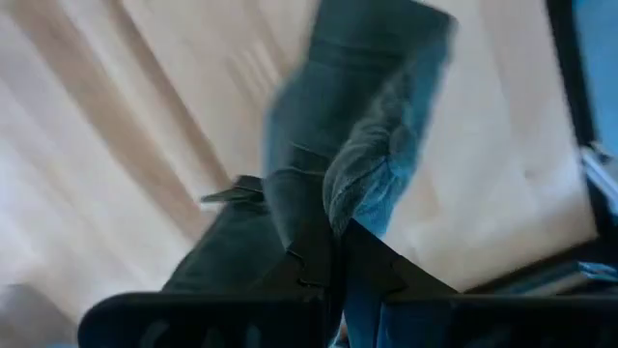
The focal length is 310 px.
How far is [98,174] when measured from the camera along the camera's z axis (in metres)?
0.29

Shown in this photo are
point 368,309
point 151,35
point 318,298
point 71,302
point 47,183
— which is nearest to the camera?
point 318,298

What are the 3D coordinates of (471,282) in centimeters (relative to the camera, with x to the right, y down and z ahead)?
(18.1, 11.9, 35.0)

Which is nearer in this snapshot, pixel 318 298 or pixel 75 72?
pixel 318 298

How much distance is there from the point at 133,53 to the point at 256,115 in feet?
0.38

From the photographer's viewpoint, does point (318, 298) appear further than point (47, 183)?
No

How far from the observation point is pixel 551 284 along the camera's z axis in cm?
33.8

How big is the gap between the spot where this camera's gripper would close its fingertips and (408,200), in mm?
225

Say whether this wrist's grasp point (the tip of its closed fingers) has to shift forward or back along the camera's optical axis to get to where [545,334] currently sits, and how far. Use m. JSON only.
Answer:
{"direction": "back", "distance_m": 0.073}

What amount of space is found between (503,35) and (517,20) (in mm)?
15

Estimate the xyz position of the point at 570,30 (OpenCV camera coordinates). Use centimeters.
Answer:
(22.7, -12.8, 27.2)

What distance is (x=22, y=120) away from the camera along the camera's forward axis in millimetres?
277

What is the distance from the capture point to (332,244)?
82 millimetres

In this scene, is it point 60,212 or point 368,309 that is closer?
point 368,309

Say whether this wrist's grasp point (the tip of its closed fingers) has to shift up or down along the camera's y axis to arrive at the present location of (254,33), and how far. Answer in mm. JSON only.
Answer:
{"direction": "up", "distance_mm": 140}

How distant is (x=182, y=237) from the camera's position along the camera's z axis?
0.32m

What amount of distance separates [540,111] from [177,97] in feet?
1.11

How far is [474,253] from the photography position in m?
0.34

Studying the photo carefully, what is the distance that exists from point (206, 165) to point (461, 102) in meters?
0.25

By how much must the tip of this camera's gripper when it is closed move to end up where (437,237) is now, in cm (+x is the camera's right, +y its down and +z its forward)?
(12.4, 4.5, 22.2)

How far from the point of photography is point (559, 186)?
1.046ft

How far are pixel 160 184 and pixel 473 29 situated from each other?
0.32 m

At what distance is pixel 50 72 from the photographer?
0.27 meters

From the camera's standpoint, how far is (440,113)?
11.46 inches

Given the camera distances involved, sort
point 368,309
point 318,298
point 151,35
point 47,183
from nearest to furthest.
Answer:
1. point 318,298
2. point 368,309
3. point 151,35
4. point 47,183

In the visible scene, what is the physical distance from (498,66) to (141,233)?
378mm

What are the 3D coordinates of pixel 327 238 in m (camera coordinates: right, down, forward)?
(0.004, 0.017, 0.084)
